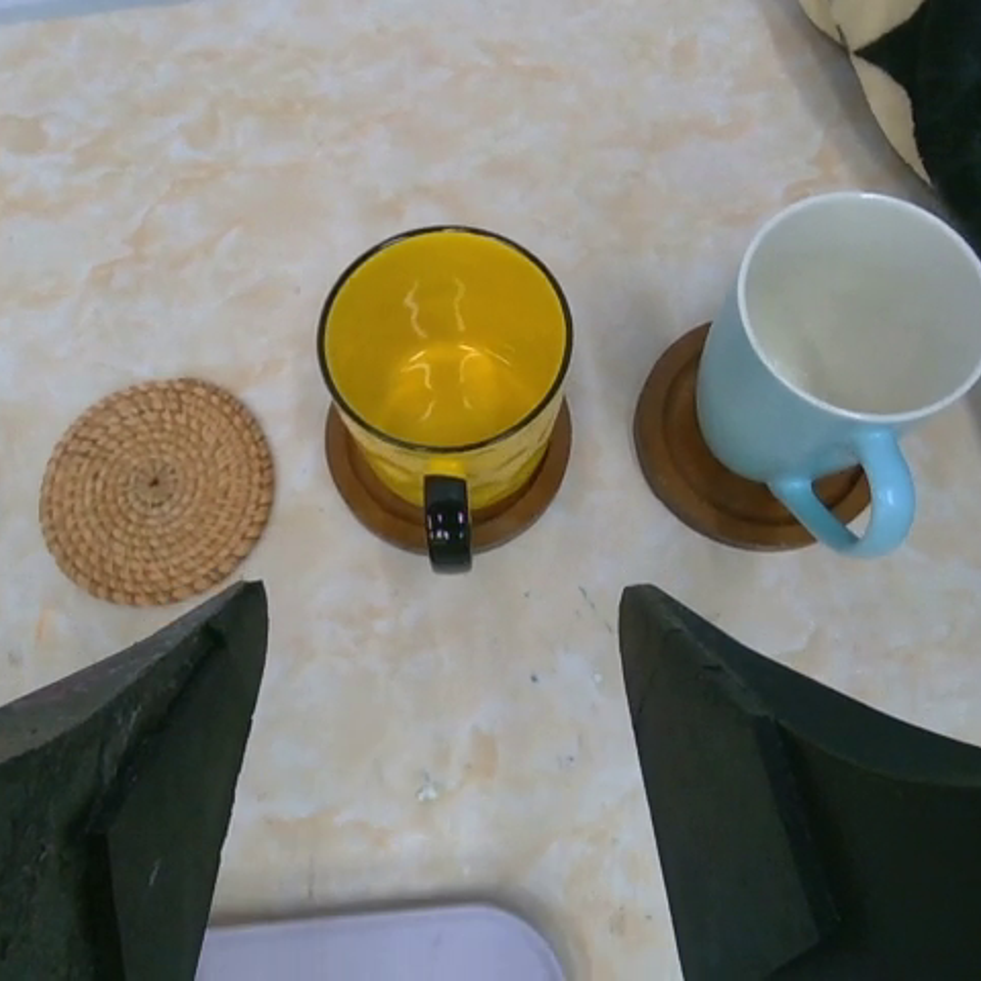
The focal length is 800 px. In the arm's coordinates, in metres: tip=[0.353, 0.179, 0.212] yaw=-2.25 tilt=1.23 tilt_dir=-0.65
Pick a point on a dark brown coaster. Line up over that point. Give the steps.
Dark brown coaster: pixel (716, 501)
Where the gripper would land: (485, 711)
Error right in the picture ≈ 0.099 m
Error up in the picture ≈ 0.085 m
Picture right, in the arm's axes = (cos(yaw), sin(yaw)) = (cos(-2.25), sin(-2.25)) = (-0.628, -0.778)
Picture up, in the arm's axes = (-sin(yaw), cos(yaw)) = (0.778, -0.628)
Move = error right * picture right + error up * picture up = 0.099 * (-0.628, -0.778) + 0.085 * (0.778, -0.628) = (0.004, -0.130) m
New position = tip + move = (0.353, 0.179) + (0.004, -0.130) = (0.357, 0.049) m
Length of the move = sqrt(0.004^2 + (-0.130)^2) = 0.130 m
Lined up already (within 0.02 m)? 0.130 >= 0.02, so no
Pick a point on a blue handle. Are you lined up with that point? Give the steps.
Blue handle: pixel (879, 454)
Where the gripper would land: (485, 711)
Error right in the picture ≈ 0.127 m
Error up in the picture ≈ 0.066 m
Picture right, in the arm's axes = (cos(yaw), sin(yaw)) = (cos(-2.25), sin(-2.25)) = (-0.628, -0.778)
Picture up, in the arm's axes = (-sin(yaw), cos(yaw)) = (0.778, -0.628)
Move = error right * picture right + error up * picture up = 0.127 * (-0.628, -0.778) + 0.066 * (0.778, -0.628) = (-0.028, -0.140) m
New position = tip + move = (0.353, 0.179) + (-0.028, -0.140) = (0.325, 0.039) m
Length of the move = sqrt((-0.028)^2 + (-0.140)^2) = 0.143 m
Lined up (within 0.02 m)? 0.143 >= 0.02, so no
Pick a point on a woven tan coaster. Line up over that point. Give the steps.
Woven tan coaster: pixel (158, 485)
Where the gripper would land: (485, 711)
Error right in the picture ≈ -0.146 m
Error up in the picture ≈ 0.098 m
Picture right, in the arm's axes = (cos(yaw), sin(yaw)) = (cos(-2.25), sin(-2.25)) = (-0.628, -0.778)
Picture up, in the arm's axes = (-sin(yaw), cos(yaw)) = (0.778, -0.628)
Move = error right * picture right + error up * picture up = -0.146 * (-0.628, -0.778) + 0.098 * (0.778, -0.628) = (0.168, 0.052) m
New position = tip + move = (0.353, 0.179) + (0.168, 0.052) = (0.521, 0.231) m
Length of the move = sqrt(0.168^2 + 0.052^2) = 0.176 m
Lined up already (within 0.02 m)? 0.176 >= 0.02, so no
